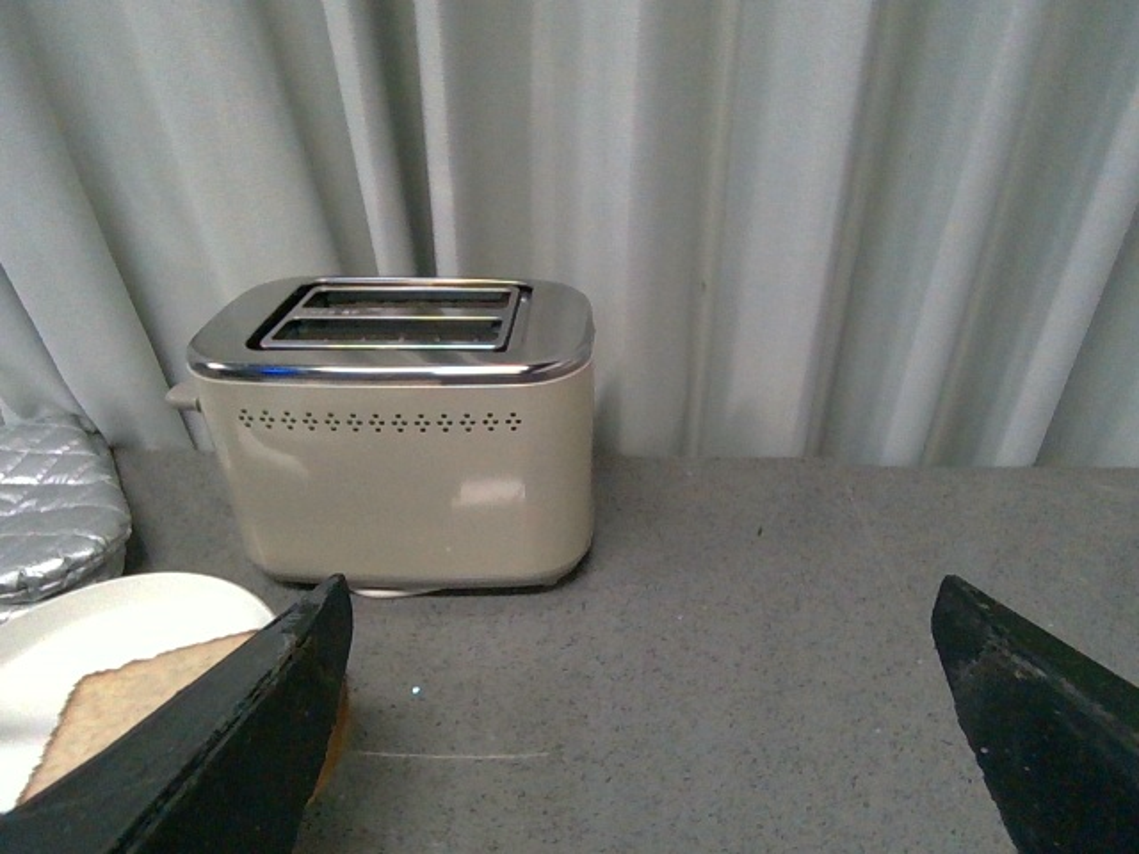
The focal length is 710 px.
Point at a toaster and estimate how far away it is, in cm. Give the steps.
Location: (401, 422)
Endpoints: (210, 435), (591, 435)
Size in the image = 591 - 210 = 381 px
Physical size ≈ 23.5 cm
Depth = focal length * physical size / size in the image = 710 * 23.5 / 381 = 43.8 cm
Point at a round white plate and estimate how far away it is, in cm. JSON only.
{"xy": [100, 627], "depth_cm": 42.5}
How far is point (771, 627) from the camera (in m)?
0.470
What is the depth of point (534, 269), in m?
0.631
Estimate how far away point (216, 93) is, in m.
0.499
